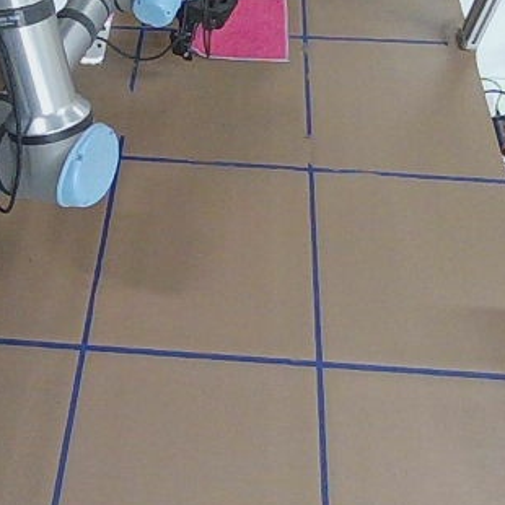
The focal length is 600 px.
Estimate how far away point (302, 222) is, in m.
1.167
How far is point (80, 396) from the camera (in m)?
0.977
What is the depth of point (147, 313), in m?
1.061
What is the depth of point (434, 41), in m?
1.457
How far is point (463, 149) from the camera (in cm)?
126.7
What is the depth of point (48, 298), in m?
1.073
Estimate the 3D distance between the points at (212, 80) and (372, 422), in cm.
78.7
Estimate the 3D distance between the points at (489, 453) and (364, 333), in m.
0.252
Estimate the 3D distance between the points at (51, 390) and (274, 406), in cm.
36.4
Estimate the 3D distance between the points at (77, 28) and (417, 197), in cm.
72.6
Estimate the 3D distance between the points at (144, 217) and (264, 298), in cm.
28.2
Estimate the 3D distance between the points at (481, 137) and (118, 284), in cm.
82.3
